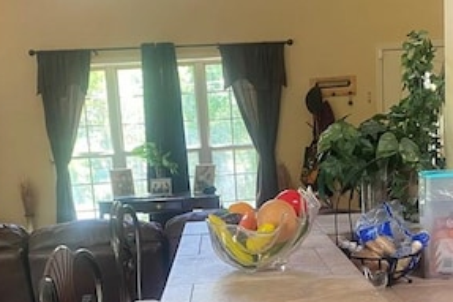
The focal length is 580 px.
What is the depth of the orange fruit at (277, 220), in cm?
125.9
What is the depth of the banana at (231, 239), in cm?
126.9
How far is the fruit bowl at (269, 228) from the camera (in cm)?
126.5
